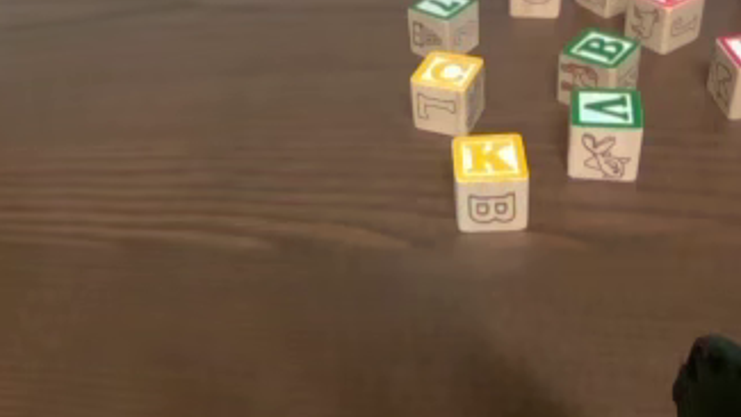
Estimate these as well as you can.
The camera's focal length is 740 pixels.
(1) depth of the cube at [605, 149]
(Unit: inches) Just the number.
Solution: 12.9
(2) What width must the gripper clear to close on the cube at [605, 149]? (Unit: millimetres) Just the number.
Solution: 29
